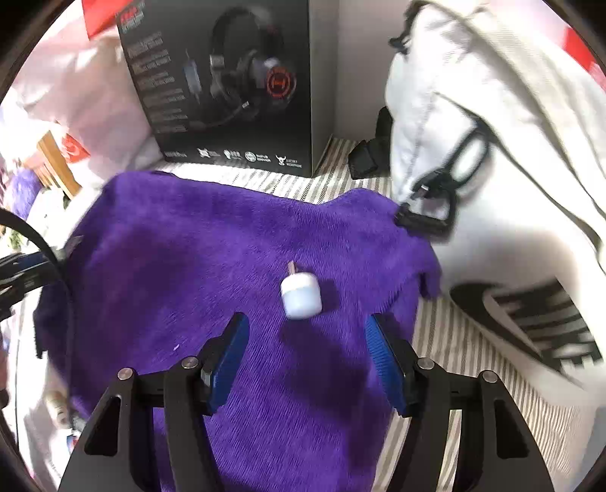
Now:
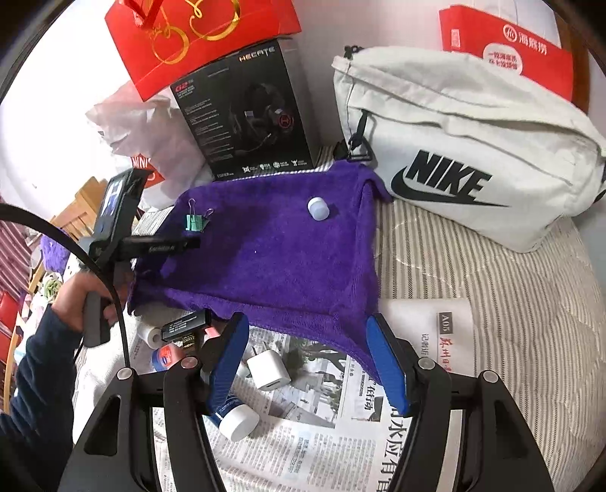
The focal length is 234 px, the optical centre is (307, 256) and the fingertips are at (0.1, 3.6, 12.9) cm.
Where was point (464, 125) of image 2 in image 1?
out of view
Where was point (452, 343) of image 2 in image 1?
out of view
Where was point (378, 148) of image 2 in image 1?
[470, 220]
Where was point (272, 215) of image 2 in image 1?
[217, 271]
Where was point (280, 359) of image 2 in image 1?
out of view
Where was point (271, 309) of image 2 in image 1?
out of view
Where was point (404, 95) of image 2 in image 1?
[562, 138]
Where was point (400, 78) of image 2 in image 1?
[565, 97]
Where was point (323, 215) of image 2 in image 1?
[307, 311]
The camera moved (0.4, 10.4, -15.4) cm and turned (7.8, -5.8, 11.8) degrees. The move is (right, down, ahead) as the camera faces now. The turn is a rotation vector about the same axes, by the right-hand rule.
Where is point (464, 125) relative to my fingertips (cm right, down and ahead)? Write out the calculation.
Same point in image 1: out of view, so can't triangulate
Estimated depth ≈ 16.8 cm
Right of the camera ≈ 15.9 cm
Down from the camera ≈ -13.4 cm
From the fingertips = (right, down, depth) − fingertips = (15.9, -13.4, 16.8) − (0.1, 3.6, 12.9) = (15.8, -17.0, 3.9) cm
Is that point where the fingertips would close? no
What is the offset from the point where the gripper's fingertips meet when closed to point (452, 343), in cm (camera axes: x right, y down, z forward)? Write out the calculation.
Same point in image 1: out of view, so can't triangulate
Estimated depth ≈ 16.2 cm
Right of the camera ≈ 12.4 cm
Down from the camera ≈ 7.4 cm
From the fingertips = (right, down, depth) − fingertips = (12.4, 7.4, 16.2) − (0.1, 3.6, 12.9) = (12.3, 3.8, 3.3) cm
Is that point where the fingertips would close? no
